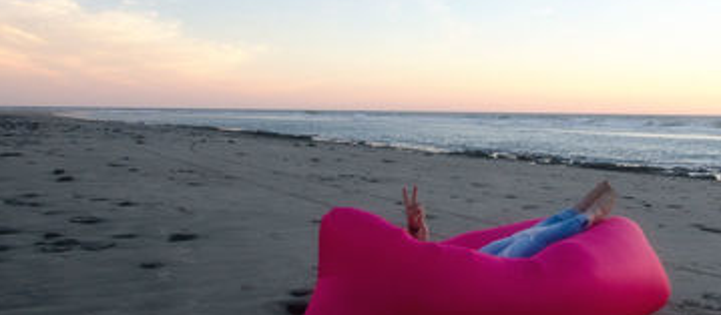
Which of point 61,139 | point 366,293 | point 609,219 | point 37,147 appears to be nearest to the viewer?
point 366,293

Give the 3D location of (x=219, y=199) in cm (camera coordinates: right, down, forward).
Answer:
(-144, 43, 594)

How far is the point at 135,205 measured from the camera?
17.2 ft

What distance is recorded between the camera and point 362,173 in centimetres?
958

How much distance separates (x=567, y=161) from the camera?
46.0ft

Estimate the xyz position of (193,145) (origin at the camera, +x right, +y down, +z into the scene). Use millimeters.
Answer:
(-3842, -272, 13388)

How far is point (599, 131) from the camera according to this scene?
32537 mm

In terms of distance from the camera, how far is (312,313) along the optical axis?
234cm

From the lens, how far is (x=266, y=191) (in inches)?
266

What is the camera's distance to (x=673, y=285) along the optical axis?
3.67m

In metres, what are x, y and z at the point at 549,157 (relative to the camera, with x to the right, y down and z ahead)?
(4.71, 0.01, 15.07)

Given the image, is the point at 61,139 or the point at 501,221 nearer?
the point at 501,221

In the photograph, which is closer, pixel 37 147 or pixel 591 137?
pixel 37 147

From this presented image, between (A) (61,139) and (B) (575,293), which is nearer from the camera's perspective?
(B) (575,293)

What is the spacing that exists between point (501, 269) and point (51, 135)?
553 inches

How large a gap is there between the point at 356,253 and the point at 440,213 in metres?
3.89

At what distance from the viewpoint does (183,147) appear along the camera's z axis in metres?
12.6

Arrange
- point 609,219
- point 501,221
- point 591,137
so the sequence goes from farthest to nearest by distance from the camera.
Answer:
point 591,137 → point 501,221 → point 609,219

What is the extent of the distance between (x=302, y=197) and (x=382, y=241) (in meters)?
4.27

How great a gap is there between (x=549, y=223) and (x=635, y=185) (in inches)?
269

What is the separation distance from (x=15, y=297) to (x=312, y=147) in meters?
12.5

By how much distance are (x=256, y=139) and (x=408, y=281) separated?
15.9 meters

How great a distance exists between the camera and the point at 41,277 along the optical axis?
310 centimetres
